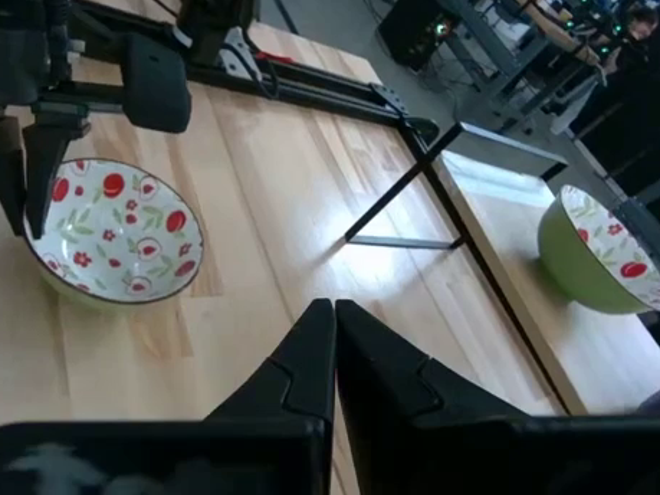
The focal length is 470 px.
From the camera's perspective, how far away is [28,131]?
24.5 cm

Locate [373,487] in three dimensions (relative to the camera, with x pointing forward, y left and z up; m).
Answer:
(0.077, -0.007, -0.039)

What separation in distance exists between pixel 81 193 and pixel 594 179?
405.1cm

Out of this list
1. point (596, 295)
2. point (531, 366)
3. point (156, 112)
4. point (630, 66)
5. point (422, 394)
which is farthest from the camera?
point (630, 66)

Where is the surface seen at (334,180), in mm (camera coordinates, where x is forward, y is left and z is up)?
(587, -4, 84)

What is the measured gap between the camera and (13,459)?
0.03 metres

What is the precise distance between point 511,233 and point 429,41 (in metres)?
3.20

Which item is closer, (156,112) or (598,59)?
(156,112)

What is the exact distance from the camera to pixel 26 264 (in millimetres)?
307

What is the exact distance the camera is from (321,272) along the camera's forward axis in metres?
0.48

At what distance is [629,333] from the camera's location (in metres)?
0.45

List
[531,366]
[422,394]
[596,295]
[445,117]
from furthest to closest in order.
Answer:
[445,117], [531,366], [596,295], [422,394]

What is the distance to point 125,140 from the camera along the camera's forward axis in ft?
1.39

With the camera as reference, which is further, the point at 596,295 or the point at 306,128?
the point at 306,128

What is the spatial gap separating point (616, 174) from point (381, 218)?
12.005 feet

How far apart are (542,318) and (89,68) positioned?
47.3 cm

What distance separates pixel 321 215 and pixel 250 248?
0.12 meters

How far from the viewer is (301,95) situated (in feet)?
2.06

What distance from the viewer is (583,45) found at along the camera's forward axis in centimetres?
306.1

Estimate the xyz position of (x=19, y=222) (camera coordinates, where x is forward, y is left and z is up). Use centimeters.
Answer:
(26.7, 18.7, 1.5)

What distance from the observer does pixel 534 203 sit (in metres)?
0.50

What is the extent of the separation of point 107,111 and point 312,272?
0.26 metres

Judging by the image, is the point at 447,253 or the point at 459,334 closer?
the point at 459,334
